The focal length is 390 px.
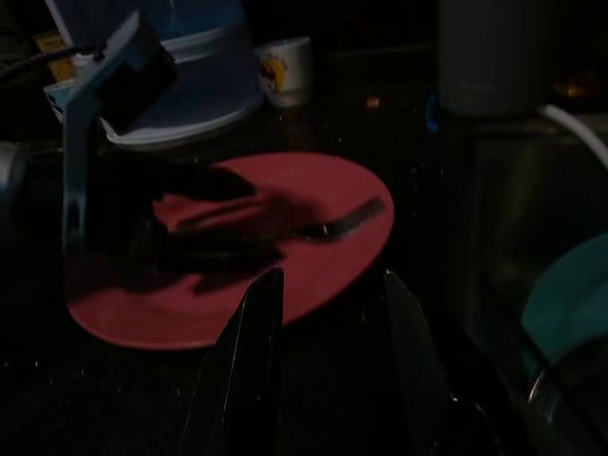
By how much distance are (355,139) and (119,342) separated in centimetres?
31.3

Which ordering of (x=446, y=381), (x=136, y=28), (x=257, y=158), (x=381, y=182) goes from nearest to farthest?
(x=446, y=381)
(x=136, y=28)
(x=381, y=182)
(x=257, y=158)

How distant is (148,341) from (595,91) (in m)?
0.506

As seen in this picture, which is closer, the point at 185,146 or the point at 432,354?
the point at 432,354

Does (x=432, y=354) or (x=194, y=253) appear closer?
(x=432, y=354)

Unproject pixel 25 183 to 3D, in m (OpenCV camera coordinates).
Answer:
(-0.142, -0.018, 0.193)

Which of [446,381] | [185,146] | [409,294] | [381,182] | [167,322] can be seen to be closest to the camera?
[446,381]

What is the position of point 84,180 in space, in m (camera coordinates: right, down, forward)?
(-0.108, -0.020, 0.186)

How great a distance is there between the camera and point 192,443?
0.060m

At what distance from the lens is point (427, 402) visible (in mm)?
73

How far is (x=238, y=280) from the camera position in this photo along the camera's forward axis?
232 mm

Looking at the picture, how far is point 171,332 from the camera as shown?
0.195 meters

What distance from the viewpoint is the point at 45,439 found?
0.551ft

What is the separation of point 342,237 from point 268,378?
7.19 inches

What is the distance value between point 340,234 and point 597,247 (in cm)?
22.2

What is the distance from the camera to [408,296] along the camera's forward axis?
9.1 centimetres

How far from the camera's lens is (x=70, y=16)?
464 mm

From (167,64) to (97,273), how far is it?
0.155m

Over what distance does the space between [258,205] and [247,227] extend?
0.030 metres

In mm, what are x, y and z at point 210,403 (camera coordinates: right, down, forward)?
(-16, 32, 66)

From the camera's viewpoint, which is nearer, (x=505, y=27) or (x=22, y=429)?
(x=22, y=429)

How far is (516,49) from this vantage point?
1.225 ft

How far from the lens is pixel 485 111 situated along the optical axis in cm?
41.4
